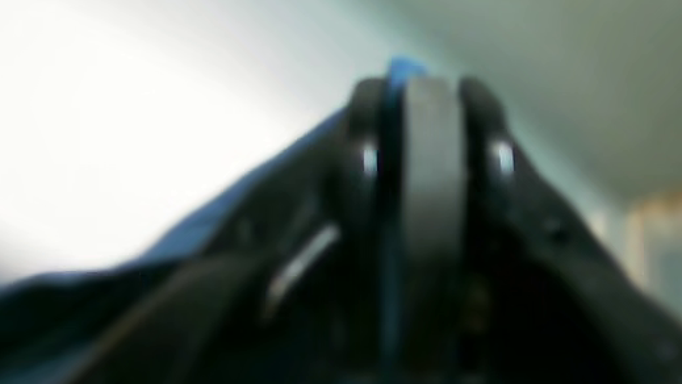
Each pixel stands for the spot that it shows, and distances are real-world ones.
est. distance the spot at (419, 328) to the spot at (343, 62): 44.2 cm
camera-to-spot at (439, 363) distance: 10.3 cm
the spot at (419, 328) range from camera: 10.1 cm
camera range gap the spot at (376, 63) over the spot at (47, 66): 16.8 cm
viewer distance to the spot at (343, 62): 52.8 cm
the spot at (16, 274) distance from lens: 34.1 cm
